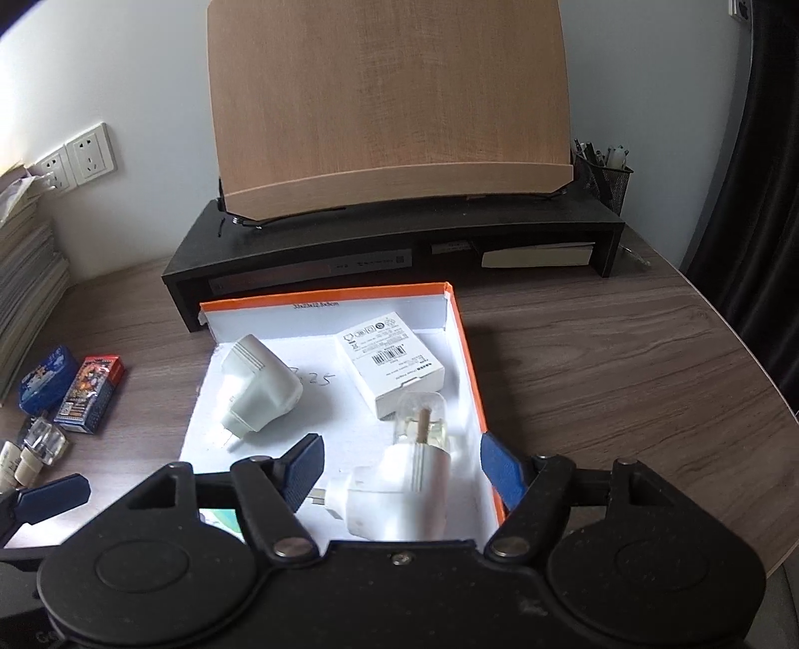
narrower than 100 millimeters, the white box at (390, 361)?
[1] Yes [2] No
1
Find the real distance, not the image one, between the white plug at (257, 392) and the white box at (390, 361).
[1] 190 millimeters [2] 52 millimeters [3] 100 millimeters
3
